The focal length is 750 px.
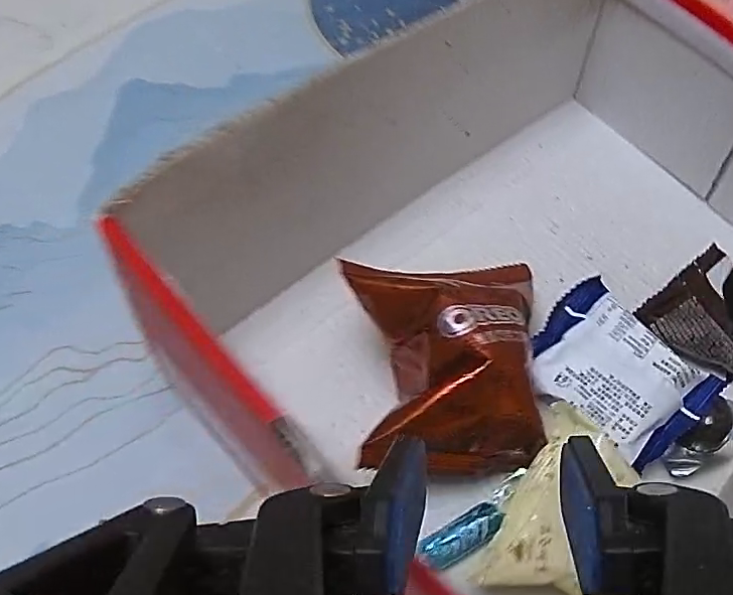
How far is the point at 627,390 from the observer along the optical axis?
0.979 ft

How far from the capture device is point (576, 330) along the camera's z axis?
315 millimetres

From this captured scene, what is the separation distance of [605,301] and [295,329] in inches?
5.40

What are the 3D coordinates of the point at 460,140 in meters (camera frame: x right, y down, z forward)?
(0.046, -0.078, 0.367)

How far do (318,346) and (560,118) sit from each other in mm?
196

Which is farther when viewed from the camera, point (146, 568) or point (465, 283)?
point (465, 283)

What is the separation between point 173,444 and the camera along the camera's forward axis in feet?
1.006

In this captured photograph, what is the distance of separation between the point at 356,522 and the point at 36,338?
0.887 ft

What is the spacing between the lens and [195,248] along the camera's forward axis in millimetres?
277

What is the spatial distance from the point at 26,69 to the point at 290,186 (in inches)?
9.75

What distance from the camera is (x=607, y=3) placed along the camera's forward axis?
1.176 ft

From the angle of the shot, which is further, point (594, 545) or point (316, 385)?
point (316, 385)

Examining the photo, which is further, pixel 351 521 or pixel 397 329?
pixel 397 329

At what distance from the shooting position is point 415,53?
0.295 m

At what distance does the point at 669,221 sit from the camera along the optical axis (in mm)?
376

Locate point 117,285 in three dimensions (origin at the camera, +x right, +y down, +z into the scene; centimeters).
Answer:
(-11.9, -0.5, 34.7)

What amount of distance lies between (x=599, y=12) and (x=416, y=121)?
0.127m

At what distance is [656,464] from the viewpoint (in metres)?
0.295

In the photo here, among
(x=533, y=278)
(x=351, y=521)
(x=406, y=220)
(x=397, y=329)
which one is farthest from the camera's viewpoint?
(x=406, y=220)

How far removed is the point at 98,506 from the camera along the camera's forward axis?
29.0 centimetres

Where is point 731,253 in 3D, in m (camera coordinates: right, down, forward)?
(0.191, -0.023, 0.366)

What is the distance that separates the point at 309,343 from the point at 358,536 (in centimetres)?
23.0

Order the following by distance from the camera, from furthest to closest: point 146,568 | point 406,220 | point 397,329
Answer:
1. point 406,220
2. point 397,329
3. point 146,568
